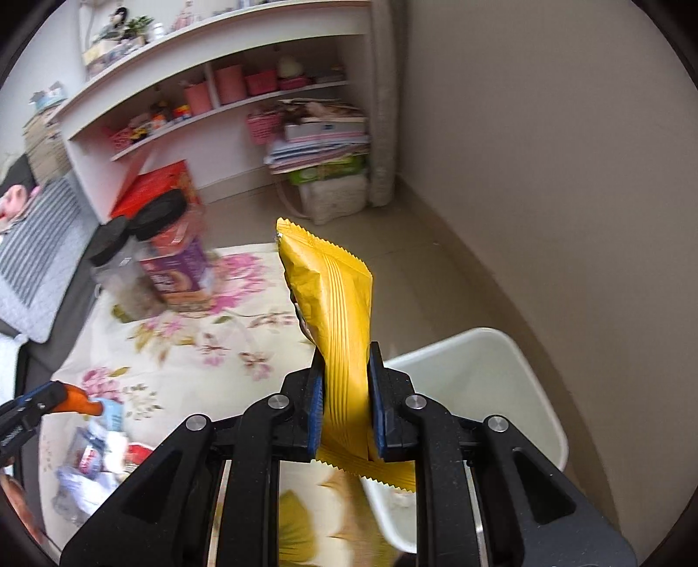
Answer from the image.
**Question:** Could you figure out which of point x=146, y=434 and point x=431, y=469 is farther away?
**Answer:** point x=146, y=434

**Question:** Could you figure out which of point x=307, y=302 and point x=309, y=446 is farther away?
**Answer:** point x=307, y=302

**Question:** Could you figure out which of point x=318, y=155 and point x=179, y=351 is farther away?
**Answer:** point x=318, y=155

